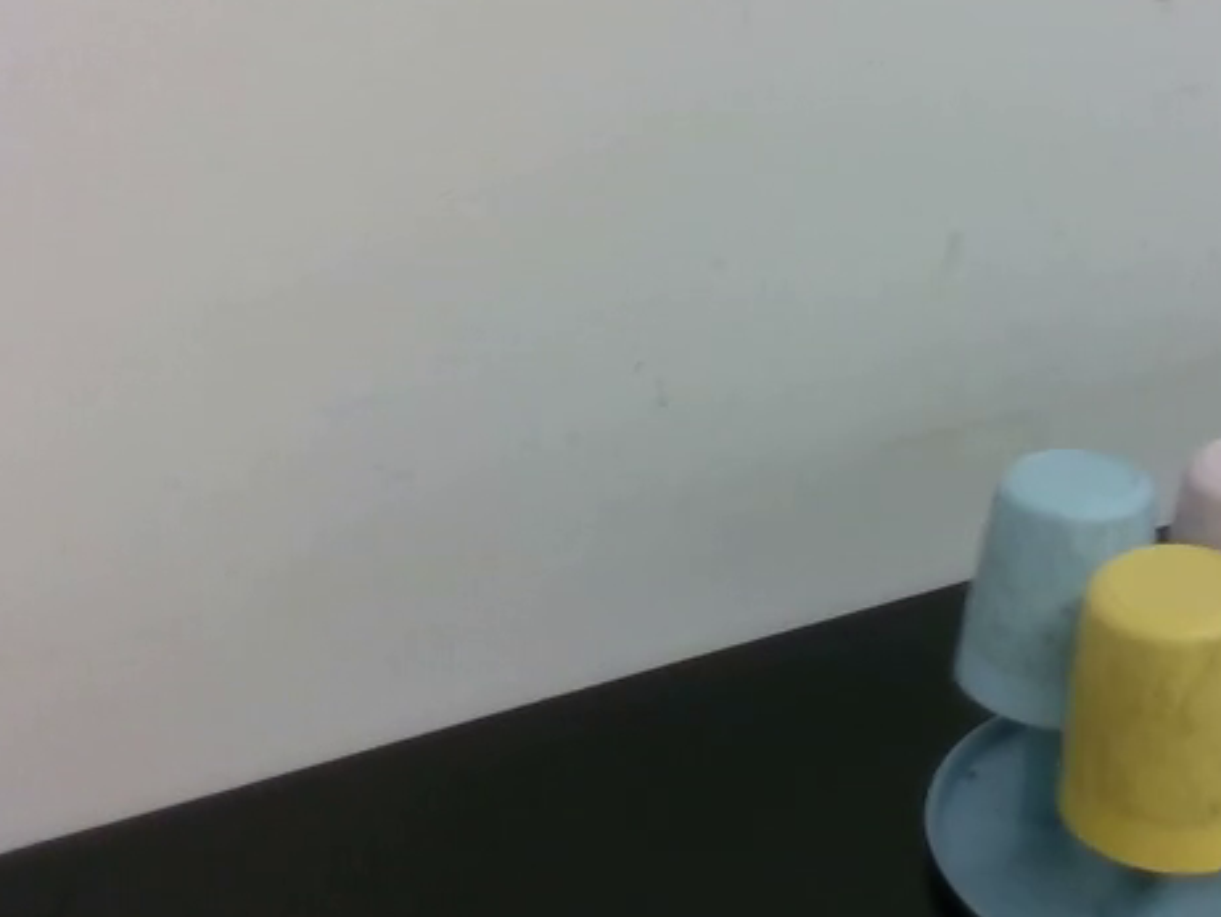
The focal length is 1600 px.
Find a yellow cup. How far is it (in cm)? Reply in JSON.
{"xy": [1172, 712], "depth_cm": 44.7}
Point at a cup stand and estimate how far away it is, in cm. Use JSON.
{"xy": [995, 836], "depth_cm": 61.4}
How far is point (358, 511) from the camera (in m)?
0.643
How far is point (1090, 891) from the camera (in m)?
0.580
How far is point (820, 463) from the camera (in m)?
0.744
